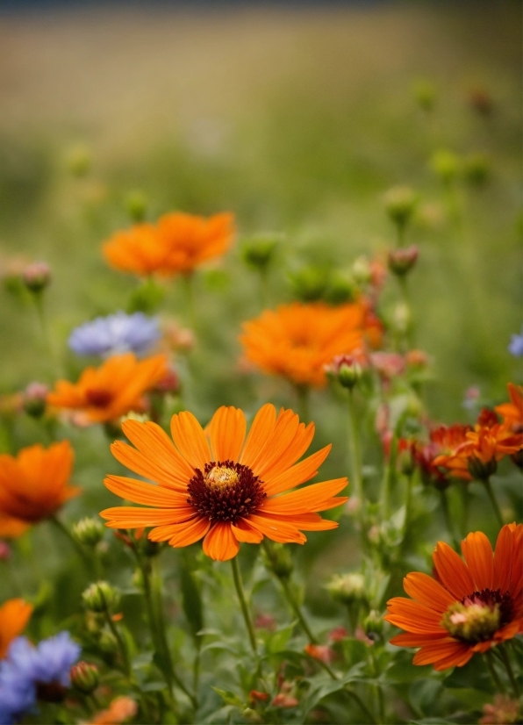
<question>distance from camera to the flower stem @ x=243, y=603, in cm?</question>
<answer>Approximately 32.1 centimetres.</answer>
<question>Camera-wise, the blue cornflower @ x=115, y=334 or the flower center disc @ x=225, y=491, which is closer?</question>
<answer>The flower center disc.</answer>
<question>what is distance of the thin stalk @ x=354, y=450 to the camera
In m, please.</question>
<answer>Approximately 0.363 metres.</answer>
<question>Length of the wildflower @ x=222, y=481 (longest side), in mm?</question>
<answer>Approximately 64 millimetres.</answer>
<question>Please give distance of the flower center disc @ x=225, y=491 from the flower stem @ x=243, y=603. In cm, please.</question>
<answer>Approximately 3.1 centimetres.</answer>
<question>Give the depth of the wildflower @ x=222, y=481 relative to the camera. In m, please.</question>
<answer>Approximately 0.319 metres.</answer>
